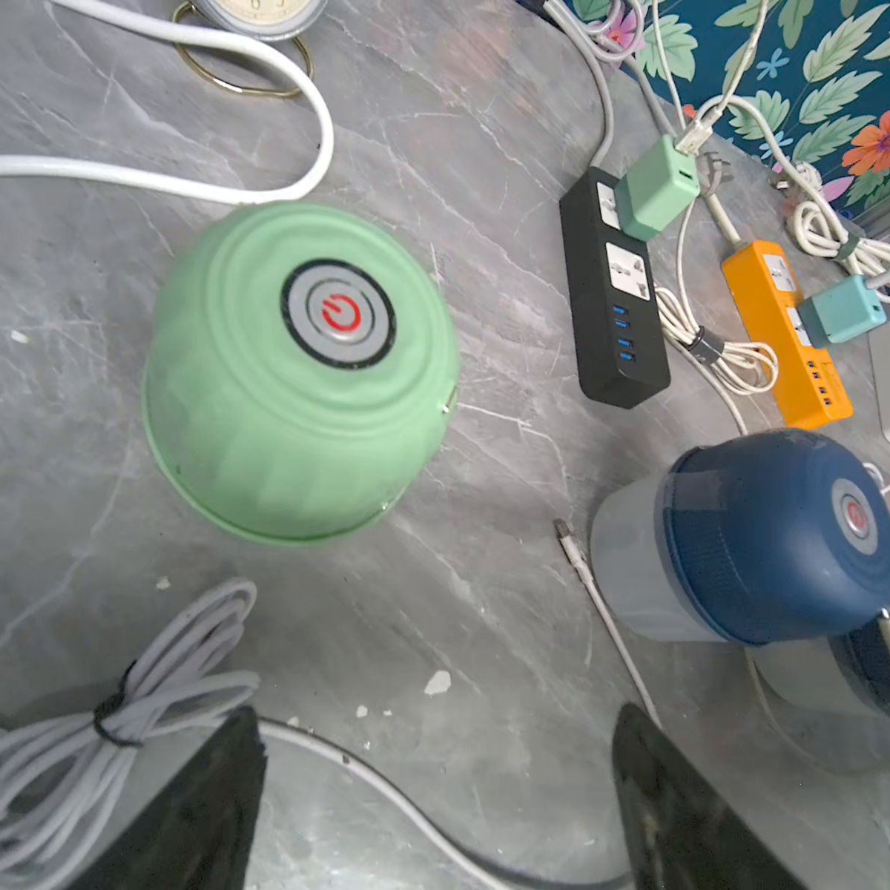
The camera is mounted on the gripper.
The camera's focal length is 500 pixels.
If the black power strip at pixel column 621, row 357 and the mint green grinder were accidentally swapped, on which side of the black power strip would the mint green grinder then be, right or left?

Right.

Going from the top of the image toward the bottom, which do you get to later: the teal adapter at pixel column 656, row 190 or the black power strip?

The black power strip.

Shove the mint green grinder away from the black power strip: does it go left or right in this picture?

Left.

Suppose the wrist-camera picture is spun 180 degrees. Of the teal adapter or the black power strip, which ends up closer to the image's top?

The black power strip.

Say the teal adapter is blown rightward. Does it drift toward the middle or the edge of the image?

The edge.

Would a gripper starting at the left edge of the image have more or less risk of hitting the teal adapter than one at the right edge?

Less.

